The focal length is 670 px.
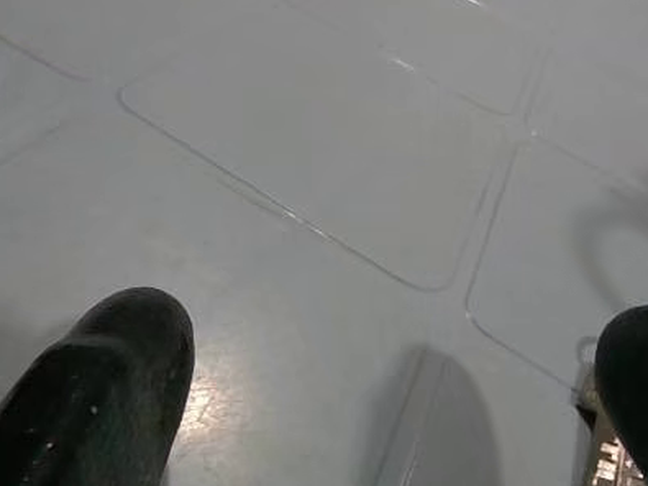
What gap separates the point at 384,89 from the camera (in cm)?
22.6

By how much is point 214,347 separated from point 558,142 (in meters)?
0.158

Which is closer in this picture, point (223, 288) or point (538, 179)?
point (223, 288)

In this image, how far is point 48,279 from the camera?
12.9cm

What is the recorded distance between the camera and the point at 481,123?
0.227m

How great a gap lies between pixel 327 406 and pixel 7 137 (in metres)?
0.099

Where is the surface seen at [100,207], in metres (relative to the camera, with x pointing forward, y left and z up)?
(0.148, 0.049, 0.008)

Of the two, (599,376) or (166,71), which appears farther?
(166,71)

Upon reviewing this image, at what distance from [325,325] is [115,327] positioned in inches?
2.41

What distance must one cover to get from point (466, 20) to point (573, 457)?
223 mm

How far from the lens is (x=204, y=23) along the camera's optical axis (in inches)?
9.01

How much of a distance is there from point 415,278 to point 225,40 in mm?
114

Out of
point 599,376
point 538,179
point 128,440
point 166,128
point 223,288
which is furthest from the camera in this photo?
point 538,179

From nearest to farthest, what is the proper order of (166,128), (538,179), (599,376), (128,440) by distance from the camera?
(128,440), (599,376), (166,128), (538,179)

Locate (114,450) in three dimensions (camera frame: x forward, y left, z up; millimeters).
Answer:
(70, 22, -22)

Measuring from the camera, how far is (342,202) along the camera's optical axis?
17.2cm

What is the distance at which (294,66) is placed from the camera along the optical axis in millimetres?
222

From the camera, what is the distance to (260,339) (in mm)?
132

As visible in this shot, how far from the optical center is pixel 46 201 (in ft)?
0.477

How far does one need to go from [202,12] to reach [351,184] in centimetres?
9.8

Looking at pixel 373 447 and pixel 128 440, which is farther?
pixel 373 447

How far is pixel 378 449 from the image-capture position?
4.70 inches

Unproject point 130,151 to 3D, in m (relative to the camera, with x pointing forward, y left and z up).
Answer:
(0.166, 0.047, 0.022)
